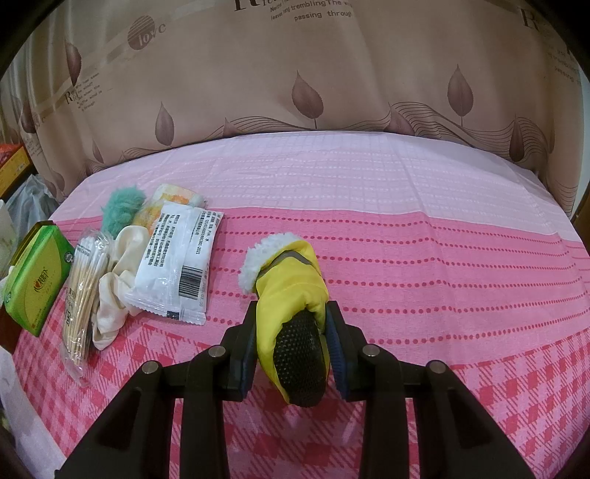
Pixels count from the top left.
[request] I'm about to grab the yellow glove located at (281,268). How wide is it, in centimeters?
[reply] Approx. 3.2 centimeters.
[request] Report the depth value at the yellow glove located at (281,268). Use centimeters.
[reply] Approx. 11.0 centimeters.
